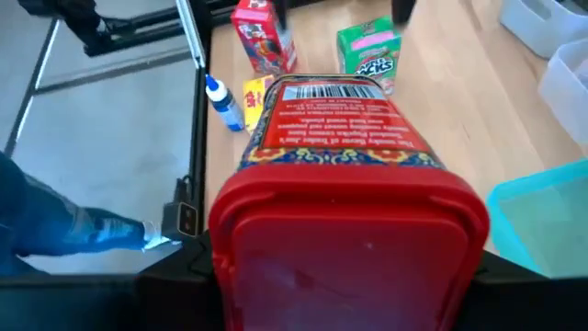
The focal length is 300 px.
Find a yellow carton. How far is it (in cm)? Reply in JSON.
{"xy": [255, 86], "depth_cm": 37.0}
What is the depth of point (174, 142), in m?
1.603
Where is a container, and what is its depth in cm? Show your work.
Location: (347, 224)
Edges: (214, 203), (480, 201)
Apparent size = √((480 - 214)² + (203 - 201)²) = 266 px
True size ≈ 4.2 cm
Depth = focal length · true size / apparent size = 300 · 4.2 / 266 = 4.7 cm
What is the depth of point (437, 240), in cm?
4.7
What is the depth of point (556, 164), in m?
0.382
